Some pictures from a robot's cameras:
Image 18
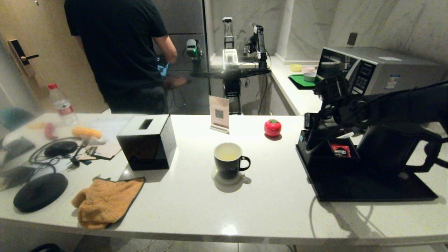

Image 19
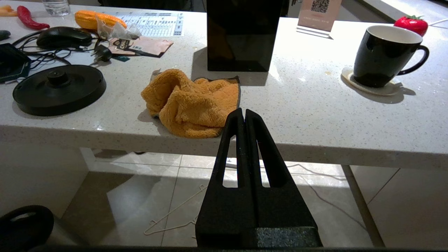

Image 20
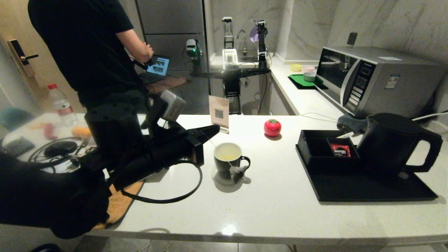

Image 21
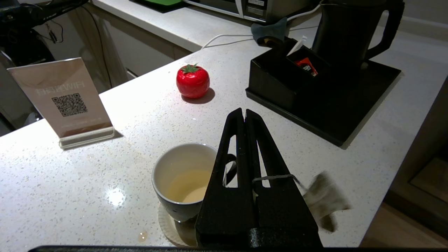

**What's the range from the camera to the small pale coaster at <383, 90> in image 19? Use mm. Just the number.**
446

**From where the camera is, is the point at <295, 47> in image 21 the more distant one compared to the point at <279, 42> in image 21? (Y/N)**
N

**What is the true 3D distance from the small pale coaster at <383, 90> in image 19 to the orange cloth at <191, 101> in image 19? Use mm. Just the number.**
394

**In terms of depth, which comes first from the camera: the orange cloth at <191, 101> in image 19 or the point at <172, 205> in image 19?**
orange cloth at <191, 101> in image 19

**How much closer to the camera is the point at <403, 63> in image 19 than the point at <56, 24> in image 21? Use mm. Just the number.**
901

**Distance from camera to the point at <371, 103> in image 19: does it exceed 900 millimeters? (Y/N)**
N

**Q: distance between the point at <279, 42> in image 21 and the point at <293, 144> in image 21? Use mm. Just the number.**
403

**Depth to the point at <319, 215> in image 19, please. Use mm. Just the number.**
1198

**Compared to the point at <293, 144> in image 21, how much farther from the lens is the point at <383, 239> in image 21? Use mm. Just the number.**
596

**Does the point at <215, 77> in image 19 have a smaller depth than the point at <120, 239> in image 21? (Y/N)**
N

